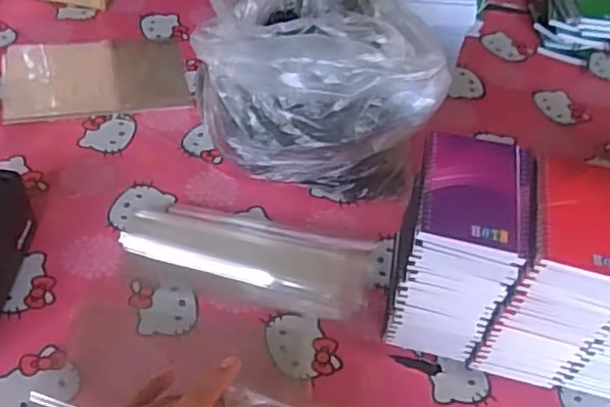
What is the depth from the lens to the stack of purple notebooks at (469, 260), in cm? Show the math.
Edge pixels: (491, 139), (436, 356)
Physical size across the line of sight ≈ 22.2 cm
Size in the image = √((491 - 436)² + (356 - 139)²) = 224 px
Focal length ≈ 620 px
Depth = focal length × physical size / size in the image = 620 × 22.2 / 224 = 61.4 cm
